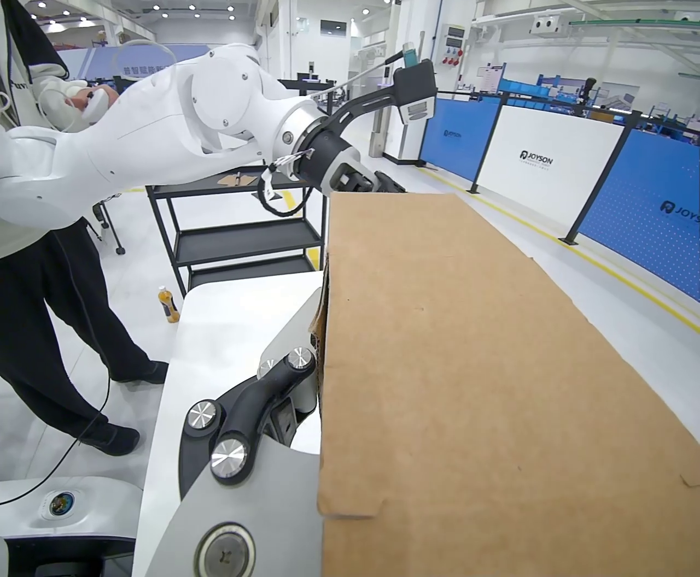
Prompt: Which has the larger depth value, point (268, 230) or point (182, 31)?
Response: Point (182, 31)

Prompt: Estimate the distance between the camera and point (374, 152). Roughly is fine.
Response: 4.4 m

Prompt: How far is point (76, 263) from me, looking through this camera? Roughly is fine.
Response: 0.7 m

Prompt: From the camera, how far is point (274, 224)? Roughly is fine.
Response: 1.5 m

Prompt: What distance is point (54, 349) from the camera at? Roughly is fine.
Response: 0.7 m

Prompt: If you stretched a string from point (363, 462) straight to point (182, 31), how long would it be? Roughly is fine.
Response: 6.5 m

Prompt: If you stretched a string from point (54, 349) straight to point (268, 230), how long would it be? Roughly is fine.
Response: 0.9 m

